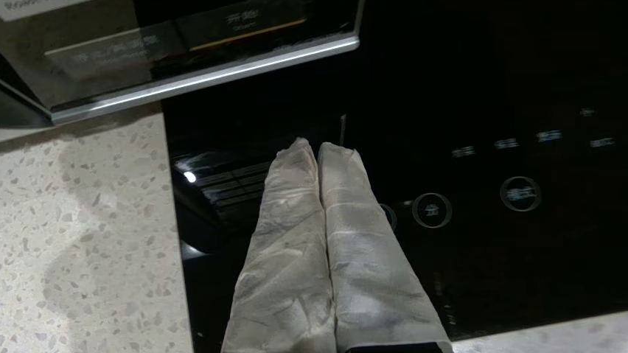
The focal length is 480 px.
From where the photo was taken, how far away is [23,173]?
0.18 meters

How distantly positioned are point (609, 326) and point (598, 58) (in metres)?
0.10

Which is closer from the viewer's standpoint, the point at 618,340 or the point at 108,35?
the point at 108,35

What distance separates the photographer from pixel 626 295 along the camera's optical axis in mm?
164

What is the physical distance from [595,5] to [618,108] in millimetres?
42

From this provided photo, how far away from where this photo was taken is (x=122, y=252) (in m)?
0.17

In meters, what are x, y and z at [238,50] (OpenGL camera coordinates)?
(-0.023, 0.038, -0.143)

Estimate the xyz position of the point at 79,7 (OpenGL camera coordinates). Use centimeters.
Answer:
(-5.3, 3.8, -10.3)

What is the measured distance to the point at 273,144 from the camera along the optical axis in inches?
6.98

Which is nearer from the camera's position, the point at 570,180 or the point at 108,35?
the point at 108,35

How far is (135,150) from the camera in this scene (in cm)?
18.1

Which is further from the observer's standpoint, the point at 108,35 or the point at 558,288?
the point at 558,288

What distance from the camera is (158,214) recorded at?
17.5cm

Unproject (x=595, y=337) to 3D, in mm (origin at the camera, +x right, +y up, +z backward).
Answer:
(90, -52, -161)

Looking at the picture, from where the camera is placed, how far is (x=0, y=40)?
4.14 inches

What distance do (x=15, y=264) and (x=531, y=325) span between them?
186 millimetres

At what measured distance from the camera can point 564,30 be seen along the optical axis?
18.7 cm

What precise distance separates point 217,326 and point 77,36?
10.3 centimetres

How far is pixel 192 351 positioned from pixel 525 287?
0.12 metres

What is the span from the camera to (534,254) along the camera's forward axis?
166mm

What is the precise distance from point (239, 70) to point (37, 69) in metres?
0.06
